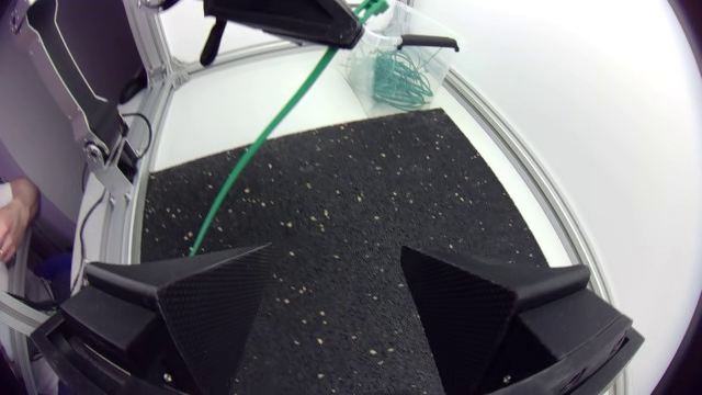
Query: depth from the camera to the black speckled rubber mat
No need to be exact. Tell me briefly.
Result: 0.34 metres.
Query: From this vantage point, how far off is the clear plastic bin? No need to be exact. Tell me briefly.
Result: Approximately 0.39 metres.
